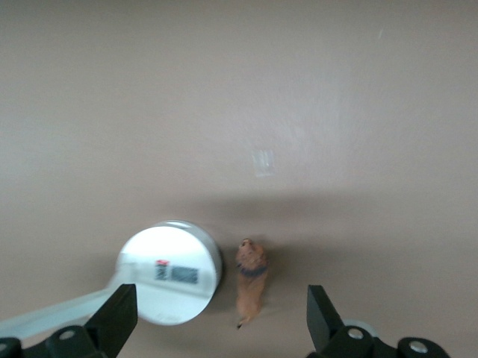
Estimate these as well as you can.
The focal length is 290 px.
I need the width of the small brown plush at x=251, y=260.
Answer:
Around 0.028 m, I'd say.
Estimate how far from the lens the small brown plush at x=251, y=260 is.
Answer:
The depth is 0.281 m.
